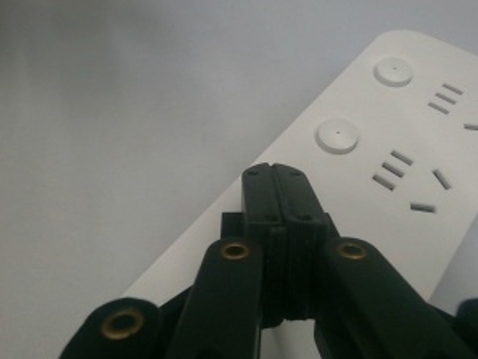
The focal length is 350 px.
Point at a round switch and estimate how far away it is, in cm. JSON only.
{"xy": [337, 136], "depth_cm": 12.7}
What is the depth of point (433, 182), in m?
0.117
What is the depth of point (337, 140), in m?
0.126
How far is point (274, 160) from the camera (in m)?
0.125
